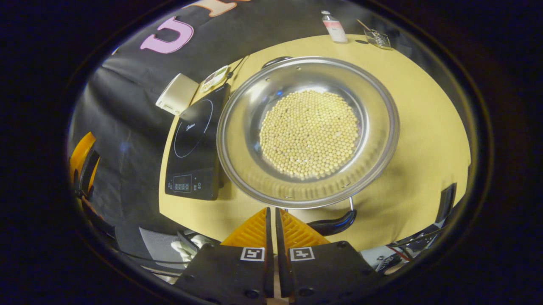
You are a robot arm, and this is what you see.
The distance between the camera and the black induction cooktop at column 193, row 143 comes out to 0.311 m.
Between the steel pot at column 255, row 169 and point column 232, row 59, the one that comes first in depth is the steel pot at column 255, row 169.
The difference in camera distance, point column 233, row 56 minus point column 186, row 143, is 0.137 m.
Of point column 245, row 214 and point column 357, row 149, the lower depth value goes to point column 357, row 149.
